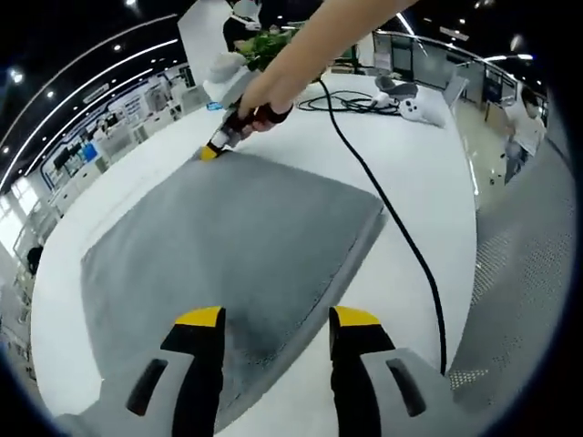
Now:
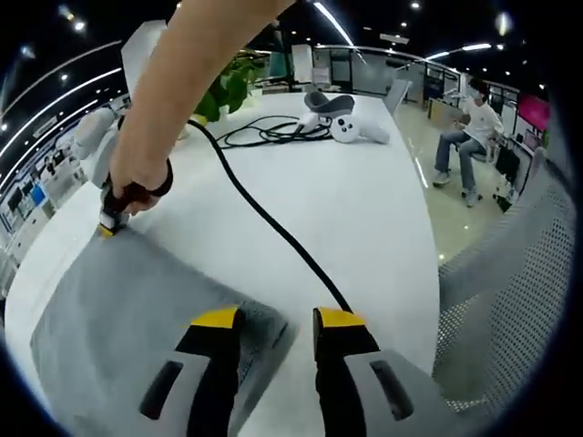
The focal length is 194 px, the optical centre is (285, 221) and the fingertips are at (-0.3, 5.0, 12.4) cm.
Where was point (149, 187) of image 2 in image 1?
[277, 110]
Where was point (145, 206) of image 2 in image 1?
[262, 127]
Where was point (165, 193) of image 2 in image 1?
[280, 122]
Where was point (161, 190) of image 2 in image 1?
[280, 117]
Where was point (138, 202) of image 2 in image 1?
[259, 123]
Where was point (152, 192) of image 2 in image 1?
[273, 117]
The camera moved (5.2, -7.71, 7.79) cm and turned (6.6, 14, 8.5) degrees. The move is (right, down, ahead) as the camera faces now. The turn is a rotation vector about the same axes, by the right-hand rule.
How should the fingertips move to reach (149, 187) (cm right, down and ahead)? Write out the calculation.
Same point in image 1: (277, 110)
Lens distortion: too large to triangulate
Depth by eye ≈ 15.2 cm
Right of the camera ≈ -13.2 cm
Down from the camera ≈ -3.3 cm
From the fingertips = (right, down, depth) − fingertips = (-13.2, -3.3, 15.2) − (-0.3, 5.0, 12.4) = (-12.9, -8.3, 2.8) cm
Between the fingers? no
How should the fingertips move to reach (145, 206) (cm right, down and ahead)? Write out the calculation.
Same point in image 1: (262, 127)
Lens distortion: too large to triangulate
Depth by eye ≈ 18.4 cm
Right of the camera ≈ -16.6 cm
Down from the camera ≈ -1.8 cm
From the fingertips = (right, down, depth) − fingertips = (-16.6, -1.8, 18.4) − (-0.3, 5.0, 12.4) = (-16.3, -6.8, 6.0) cm
Between the fingers? no
